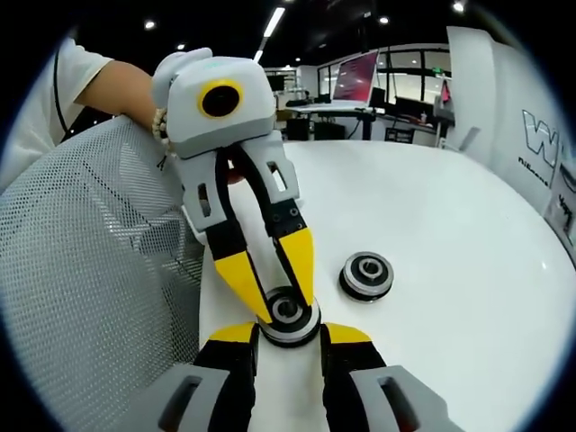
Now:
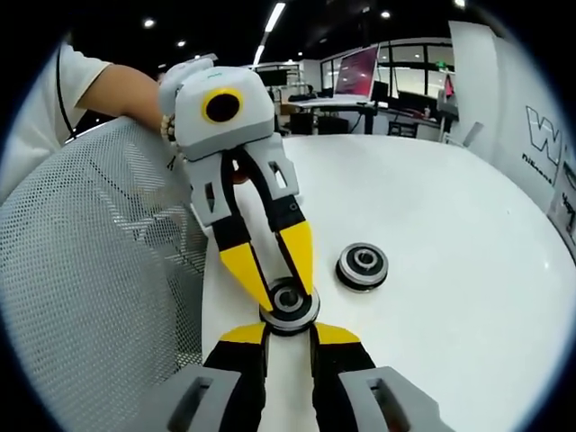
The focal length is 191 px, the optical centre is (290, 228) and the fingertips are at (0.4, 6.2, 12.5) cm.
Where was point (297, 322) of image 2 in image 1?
[297, 333]
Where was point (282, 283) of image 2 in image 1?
[280, 292]
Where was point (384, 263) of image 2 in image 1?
[389, 273]
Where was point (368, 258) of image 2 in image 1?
[373, 268]
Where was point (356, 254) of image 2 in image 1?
[361, 263]
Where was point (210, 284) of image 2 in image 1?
[206, 296]
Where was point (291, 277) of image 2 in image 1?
[290, 287]
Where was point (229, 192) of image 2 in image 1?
[224, 194]
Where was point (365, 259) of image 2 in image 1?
[370, 269]
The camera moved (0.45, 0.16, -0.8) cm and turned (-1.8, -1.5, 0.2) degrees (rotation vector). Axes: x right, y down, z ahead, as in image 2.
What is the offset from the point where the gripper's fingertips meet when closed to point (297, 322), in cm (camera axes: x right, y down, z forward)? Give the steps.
Match in image 1: (297, 333)
Lens distortion: too large to triangulate
Depth ≈ 11.2 cm
Right of the camera ≈ 0.4 cm
Down from the camera ≈ 6.1 cm
From the fingertips = (right, down, depth) - fingertips = (0.4, 6.1, 11.2) - (0.4, 6.2, 12.5) = (0.0, -0.1, -1.3) cm
Between the fingers? yes
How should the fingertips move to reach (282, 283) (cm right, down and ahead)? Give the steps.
Match in image 1: (280, 292)
Lens distortion: small
Without the rotation = (280, 292) rotated by (1.8, 1.5, -0.2) degrees = (285, 285)
Parallax in x = 285 - 282 = 3 px, too small to triangulate
Depth ≈ 13.3 cm
Right of the camera = (x - centre x) · depth / focal length = (282 - 290) · 13.3 / 191 = -0.6 cm
Down from the camera = (y - centre y) · depth / focal length = (283 - 228) · 13.3 / 191 = 3.8 cm
From the fingertips = (right, down, depth) - fingertips = (-0.6, 3.8, 13.3) - (0.4, 6.2, 12.5) = (-1.0, -2.4, 0.8) cm
Between the fingers? no
